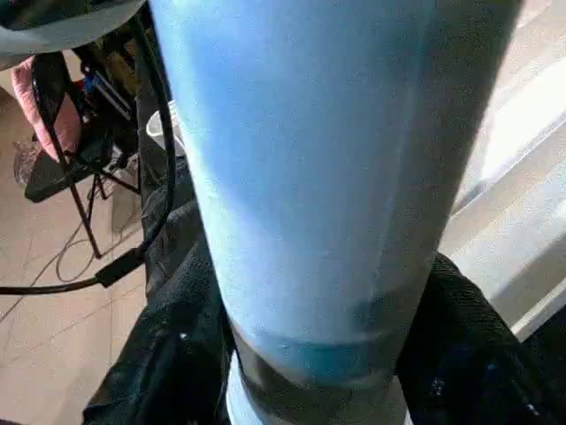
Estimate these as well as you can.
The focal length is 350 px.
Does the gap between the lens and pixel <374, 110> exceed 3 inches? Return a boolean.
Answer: False
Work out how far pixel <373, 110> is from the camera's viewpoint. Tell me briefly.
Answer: Estimated at 1.6 inches.
